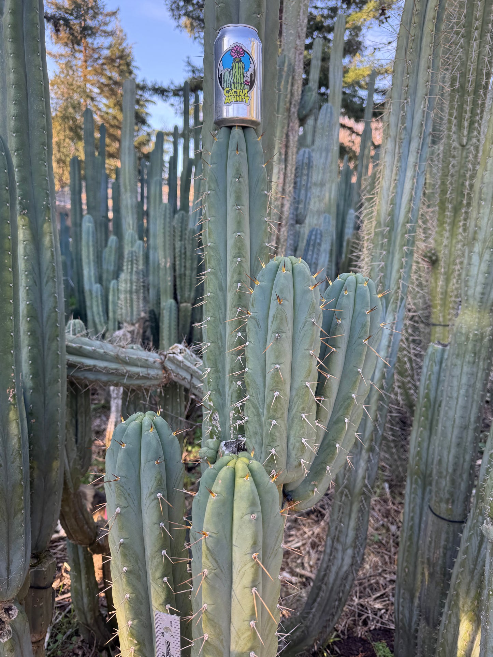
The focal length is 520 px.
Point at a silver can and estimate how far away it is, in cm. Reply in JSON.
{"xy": [238, 76], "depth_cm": 67.0}
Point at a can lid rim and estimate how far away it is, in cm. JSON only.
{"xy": [237, 26], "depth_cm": 65.8}
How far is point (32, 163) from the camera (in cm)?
82.8
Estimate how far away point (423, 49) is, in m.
0.951
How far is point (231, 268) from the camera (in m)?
0.697
